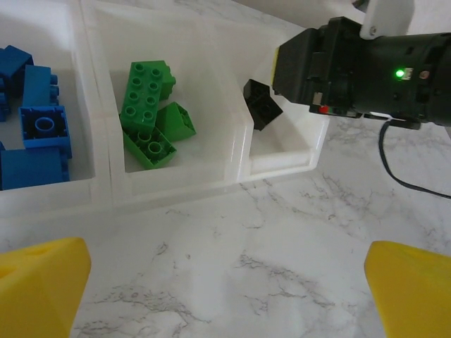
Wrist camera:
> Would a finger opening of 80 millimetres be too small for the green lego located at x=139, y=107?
no
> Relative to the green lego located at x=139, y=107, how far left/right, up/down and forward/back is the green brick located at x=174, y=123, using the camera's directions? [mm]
right by 27, down by 10, forward by 31
